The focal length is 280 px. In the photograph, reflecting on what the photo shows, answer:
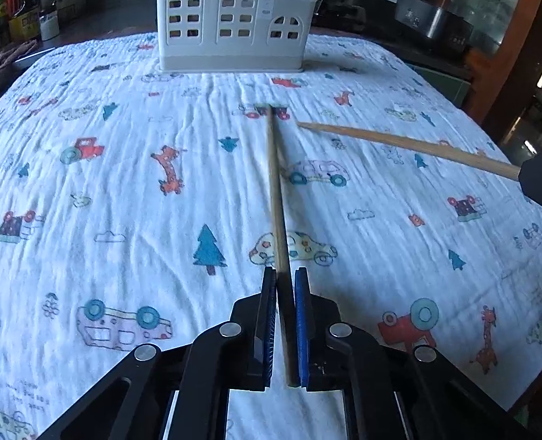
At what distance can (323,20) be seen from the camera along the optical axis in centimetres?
71.0

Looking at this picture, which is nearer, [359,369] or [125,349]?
[359,369]

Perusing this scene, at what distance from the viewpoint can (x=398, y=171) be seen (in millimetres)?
222

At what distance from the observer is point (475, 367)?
12.0cm

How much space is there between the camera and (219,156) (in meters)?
0.203

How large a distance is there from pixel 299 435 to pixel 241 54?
1.184 ft

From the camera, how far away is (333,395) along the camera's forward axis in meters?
0.112

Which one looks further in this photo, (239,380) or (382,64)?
(382,64)

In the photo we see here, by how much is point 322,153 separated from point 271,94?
10.3cm

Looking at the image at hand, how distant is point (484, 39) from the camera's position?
0.689 m

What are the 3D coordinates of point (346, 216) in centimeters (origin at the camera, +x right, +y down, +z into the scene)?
(5.1, -0.2, 18.3)

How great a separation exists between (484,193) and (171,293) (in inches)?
11.70

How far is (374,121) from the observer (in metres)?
0.268

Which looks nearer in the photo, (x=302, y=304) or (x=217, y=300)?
(x=302, y=304)

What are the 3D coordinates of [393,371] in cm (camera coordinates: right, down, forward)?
(3.5, 4.5, 6.6)

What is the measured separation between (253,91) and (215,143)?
0.324 ft

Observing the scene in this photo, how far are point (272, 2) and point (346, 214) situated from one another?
25.5 centimetres

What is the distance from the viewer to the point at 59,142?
19.5cm

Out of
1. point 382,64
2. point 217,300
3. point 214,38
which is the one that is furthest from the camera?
point 382,64

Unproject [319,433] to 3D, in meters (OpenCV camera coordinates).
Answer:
(0.021, 0.102, 0.100)

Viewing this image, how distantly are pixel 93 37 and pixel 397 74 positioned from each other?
2.041ft

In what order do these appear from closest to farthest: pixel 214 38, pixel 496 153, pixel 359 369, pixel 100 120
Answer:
1. pixel 359 369
2. pixel 100 120
3. pixel 214 38
4. pixel 496 153

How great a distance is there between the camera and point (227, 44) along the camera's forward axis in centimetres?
27.7
